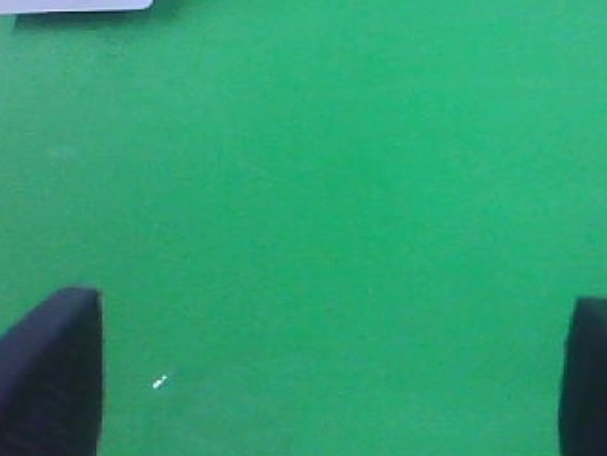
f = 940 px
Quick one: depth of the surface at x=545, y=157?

0.449 m

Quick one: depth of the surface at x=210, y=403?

0.393 m

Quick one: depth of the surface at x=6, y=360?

0.097 m

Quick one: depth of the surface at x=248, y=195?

0.450 m

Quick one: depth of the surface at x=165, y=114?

0.486 m

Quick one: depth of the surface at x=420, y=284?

0.415 m

